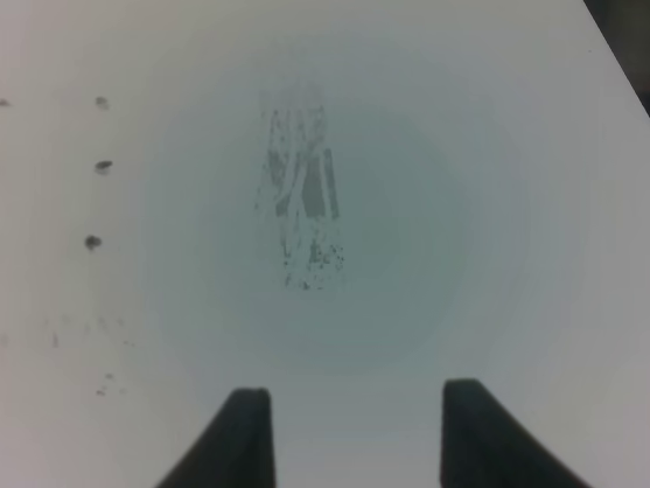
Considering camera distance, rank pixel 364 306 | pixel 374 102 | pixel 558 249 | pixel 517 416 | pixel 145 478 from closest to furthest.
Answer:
pixel 145 478, pixel 517 416, pixel 364 306, pixel 558 249, pixel 374 102

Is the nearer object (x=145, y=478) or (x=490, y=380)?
(x=145, y=478)

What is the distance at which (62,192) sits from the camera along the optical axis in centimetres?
47.7

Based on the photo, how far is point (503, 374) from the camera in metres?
0.40

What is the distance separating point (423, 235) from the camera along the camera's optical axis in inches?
18.04

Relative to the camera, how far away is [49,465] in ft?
0.32

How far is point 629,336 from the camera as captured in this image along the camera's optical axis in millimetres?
416

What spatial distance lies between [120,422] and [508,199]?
284 mm

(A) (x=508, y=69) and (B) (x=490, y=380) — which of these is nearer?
(B) (x=490, y=380)

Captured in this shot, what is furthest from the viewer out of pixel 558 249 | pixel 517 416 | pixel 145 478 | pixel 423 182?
pixel 423 182

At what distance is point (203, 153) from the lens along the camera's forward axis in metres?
0.50

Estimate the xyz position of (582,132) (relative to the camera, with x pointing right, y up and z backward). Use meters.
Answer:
(0.190, 0.082, -0.524)

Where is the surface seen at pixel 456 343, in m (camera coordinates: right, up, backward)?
(0.076, -0.058, -0.409)

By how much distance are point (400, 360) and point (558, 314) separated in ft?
0.33

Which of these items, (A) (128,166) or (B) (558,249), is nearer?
(B) (558,249)

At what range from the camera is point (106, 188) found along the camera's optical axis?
1.574 ft

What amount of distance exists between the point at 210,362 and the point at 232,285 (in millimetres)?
53

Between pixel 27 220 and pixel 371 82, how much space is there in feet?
0.90

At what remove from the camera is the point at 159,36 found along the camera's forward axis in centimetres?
58.7

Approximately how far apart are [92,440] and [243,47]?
1.666 ft

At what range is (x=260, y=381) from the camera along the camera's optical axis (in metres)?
0.39

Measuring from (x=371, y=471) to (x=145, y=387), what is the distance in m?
0.13

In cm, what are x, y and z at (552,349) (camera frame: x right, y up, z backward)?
(13.1, -6.1, -40.9)
